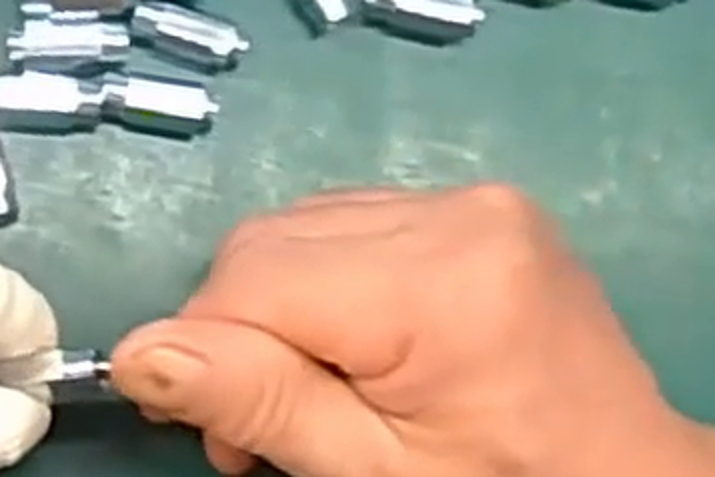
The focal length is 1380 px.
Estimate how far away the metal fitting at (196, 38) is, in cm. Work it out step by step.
Edges: (133, 11), (247, 53)
Real span ≈ 2.9 cm
Span in pixels = √((247 − 133)² + (53 − 11)²) = 121 px
Depth = focal length × real span ÷ span in pixels = 1380 × 2.9 ÷ 121 = 33.1 cm
